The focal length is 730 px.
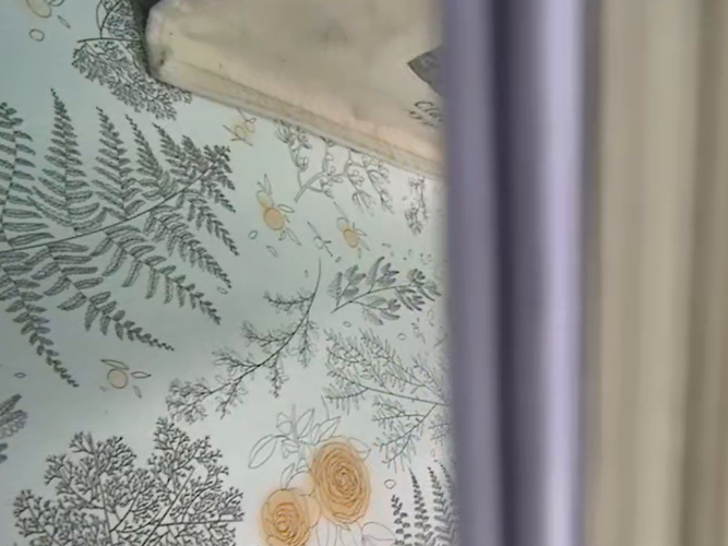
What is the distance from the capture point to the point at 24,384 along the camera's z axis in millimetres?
281

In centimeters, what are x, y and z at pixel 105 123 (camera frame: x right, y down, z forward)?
(-9.9, -5.5, 34.9)

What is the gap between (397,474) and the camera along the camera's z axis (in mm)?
404

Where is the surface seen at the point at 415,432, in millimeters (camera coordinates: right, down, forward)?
(32, 88, 430)

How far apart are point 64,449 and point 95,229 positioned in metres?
0.084

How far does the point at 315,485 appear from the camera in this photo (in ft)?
1.174

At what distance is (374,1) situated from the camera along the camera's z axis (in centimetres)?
37.5

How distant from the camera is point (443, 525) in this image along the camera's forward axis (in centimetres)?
41.8

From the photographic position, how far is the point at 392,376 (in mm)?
434

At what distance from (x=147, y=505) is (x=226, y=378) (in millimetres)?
66

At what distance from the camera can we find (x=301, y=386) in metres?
0.376

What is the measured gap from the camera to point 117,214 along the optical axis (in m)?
0.335

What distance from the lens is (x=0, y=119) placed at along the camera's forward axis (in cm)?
31.4

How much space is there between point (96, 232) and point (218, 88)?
4.25 inches

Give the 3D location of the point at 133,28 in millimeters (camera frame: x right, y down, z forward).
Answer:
(-95, -100, 381)
